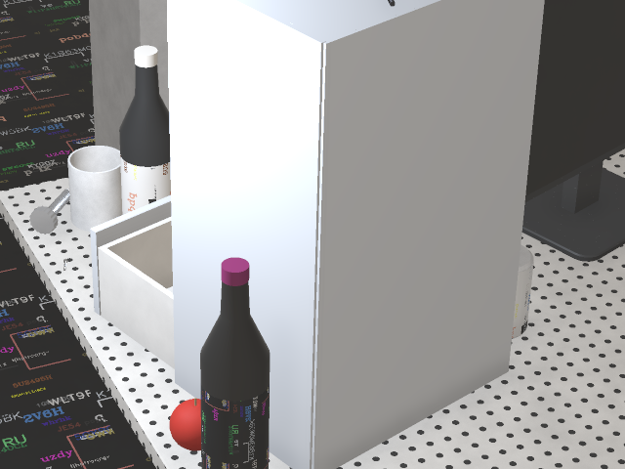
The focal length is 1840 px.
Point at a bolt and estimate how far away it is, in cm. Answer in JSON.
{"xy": [48, 215], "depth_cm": 253.3}
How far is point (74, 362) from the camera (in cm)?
355.9
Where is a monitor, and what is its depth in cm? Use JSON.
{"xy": [578, 130], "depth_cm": 251.1}
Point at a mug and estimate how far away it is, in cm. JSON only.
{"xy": [95, 186], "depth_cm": 252.1}
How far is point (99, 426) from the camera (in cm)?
339.2
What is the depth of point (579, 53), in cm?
243.5
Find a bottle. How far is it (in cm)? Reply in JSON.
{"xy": [234, 380], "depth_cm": 197.5}
